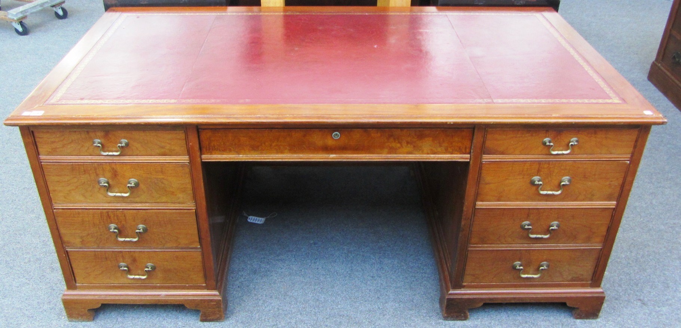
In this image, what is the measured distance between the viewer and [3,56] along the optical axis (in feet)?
10.3

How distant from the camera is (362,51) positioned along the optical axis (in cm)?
162

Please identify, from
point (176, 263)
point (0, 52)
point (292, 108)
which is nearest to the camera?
point (292, 108)

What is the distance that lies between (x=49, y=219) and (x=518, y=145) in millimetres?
1188

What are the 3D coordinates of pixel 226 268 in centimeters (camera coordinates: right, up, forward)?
(-34, -31, 173)

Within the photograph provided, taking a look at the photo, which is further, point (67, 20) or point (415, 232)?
point (67, 20)

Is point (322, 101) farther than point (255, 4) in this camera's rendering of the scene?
No

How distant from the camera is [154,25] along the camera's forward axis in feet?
5.82

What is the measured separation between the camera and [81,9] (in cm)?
382

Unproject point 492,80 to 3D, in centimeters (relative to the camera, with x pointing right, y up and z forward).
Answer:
(39, 21, 147)

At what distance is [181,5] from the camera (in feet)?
6.36

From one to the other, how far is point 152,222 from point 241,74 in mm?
449

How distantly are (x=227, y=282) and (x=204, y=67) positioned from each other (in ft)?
2.21

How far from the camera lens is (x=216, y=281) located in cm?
161

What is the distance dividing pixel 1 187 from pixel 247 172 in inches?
35.8

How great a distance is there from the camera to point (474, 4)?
1966 mm

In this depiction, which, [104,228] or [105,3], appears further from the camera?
[105,3]

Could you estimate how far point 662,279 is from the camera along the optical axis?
1.79m

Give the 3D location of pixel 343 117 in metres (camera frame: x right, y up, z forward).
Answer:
(0.01, 0.11, 1.30)

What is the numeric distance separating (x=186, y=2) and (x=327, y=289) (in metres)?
1.06

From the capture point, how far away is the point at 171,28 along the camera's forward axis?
5.77 feet

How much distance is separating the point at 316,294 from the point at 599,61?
1.05m

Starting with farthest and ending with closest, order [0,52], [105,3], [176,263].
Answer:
[0,52] > [105,3] > [176,263]
